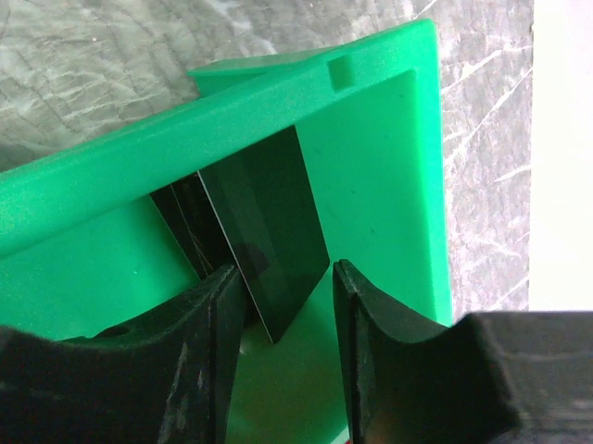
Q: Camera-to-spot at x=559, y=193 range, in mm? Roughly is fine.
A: 359
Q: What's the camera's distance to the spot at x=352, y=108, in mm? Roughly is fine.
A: 116
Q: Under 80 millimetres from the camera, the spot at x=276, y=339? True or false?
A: false
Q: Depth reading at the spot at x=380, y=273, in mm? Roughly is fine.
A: 152
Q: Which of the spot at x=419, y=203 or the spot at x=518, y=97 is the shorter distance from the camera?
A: spot at x=419, y=203
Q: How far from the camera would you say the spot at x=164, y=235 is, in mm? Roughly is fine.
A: 145
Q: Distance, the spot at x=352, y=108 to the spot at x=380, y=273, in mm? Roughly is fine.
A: 70
